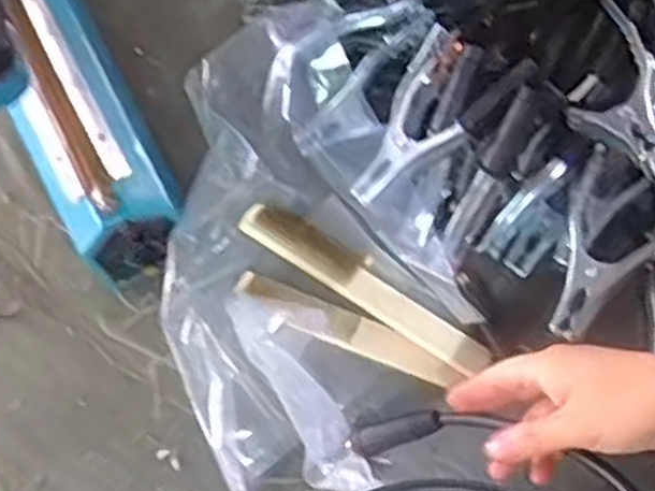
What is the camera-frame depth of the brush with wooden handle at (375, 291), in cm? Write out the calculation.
Edges: (244, 214), (467, 377)
Real size across the view ≈ 19.5 cm
Size in pixels = √((467 − 244)² + (377 − 214)²) = 276 px
Focal length ≈ 830 px
Depth = focal length × real size ÷ size in pixels = 830 × 19.5 ÷ 276 = 58.6 cm
